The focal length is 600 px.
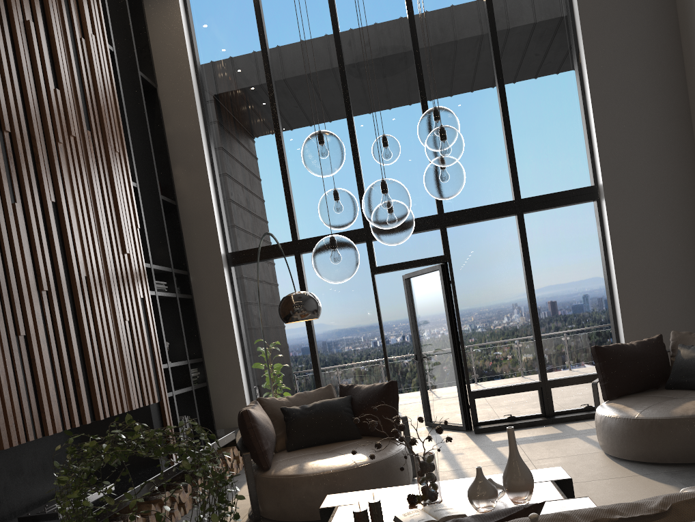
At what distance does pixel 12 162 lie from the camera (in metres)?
4.07

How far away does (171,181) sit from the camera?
7.19 metres

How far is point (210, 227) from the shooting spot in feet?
23.4

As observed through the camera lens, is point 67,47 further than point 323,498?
Yes

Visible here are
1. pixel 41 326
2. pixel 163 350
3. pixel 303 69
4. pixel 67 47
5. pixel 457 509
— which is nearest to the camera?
pixel 457 509

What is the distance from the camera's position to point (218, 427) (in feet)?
22.6

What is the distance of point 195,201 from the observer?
23.5 feet

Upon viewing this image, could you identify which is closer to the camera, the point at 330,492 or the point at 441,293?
the point at 330,492

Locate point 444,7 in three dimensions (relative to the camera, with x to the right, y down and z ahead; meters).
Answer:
(1.09, -2.81, 7.27)

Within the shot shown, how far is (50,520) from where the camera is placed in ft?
12.0

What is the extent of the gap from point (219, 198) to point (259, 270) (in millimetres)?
969

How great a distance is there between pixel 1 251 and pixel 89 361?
1.01m

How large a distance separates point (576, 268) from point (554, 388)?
1.37 metres

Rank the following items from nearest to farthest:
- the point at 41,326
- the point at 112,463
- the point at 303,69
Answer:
1. the point at 112,463
2. the point at 41,326
3. the point at 303,69

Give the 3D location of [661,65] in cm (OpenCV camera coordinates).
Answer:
(326, -200, 663)

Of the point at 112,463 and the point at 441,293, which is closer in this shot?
the point at 112,463

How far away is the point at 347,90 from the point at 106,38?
8.50ft

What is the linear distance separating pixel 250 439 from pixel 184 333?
7.85 ft

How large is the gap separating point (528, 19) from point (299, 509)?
583 cm

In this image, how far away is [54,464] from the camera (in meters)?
1.13

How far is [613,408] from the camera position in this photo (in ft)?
15.7

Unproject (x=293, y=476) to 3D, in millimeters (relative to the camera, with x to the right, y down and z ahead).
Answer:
(-405, 1589, 4254)

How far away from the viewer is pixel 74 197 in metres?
4.69
